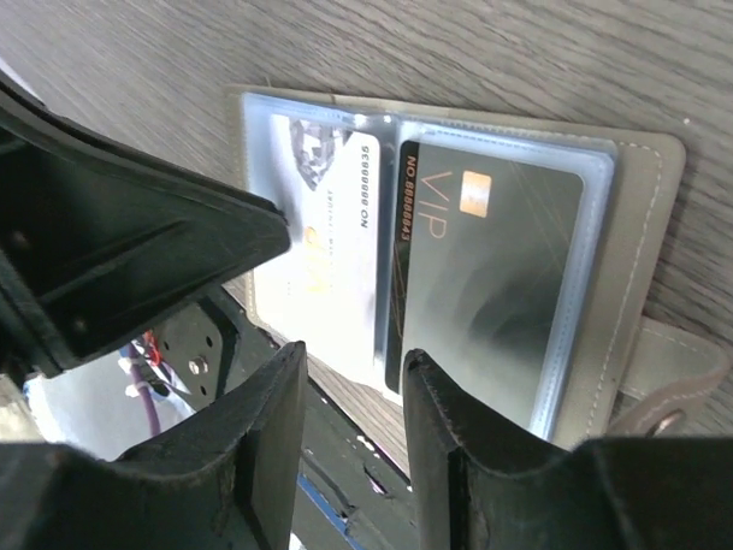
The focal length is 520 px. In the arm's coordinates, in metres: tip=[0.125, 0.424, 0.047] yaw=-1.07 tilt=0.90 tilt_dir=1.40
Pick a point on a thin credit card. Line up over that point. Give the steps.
Thin credit card: pixel (488, 207)
Spot straight below the gripper: (413, 329)
Gap right in the picture ≈ 0.024 m
Gap up in the picture ≈ 0.043 m
Picture right, in the arm's axes = (cos(yaw), sin(yaw)) = (cos(-1.07), sin(-1.07)) = (0.480, -0.877)
Picture up, in the arm's axes = (-sin(yaw), cos(yaw)) = (0.877, 0.480)
Move = gap right · picture right + gap up · picture up = 0.024 · (0.480, -0.877) + 0.043 · (0.877, 0.480) = (0.049, 0.000) m
Target = tip + move = (0.125, 0.424) + (0.049, 0.000) = (0.174, 0.424) m
Distance to move = √(0.049² + 0.000²) = 0.049 m
Lined up already (within 0.02 m)? 0.049 ≥ 0.02, so no
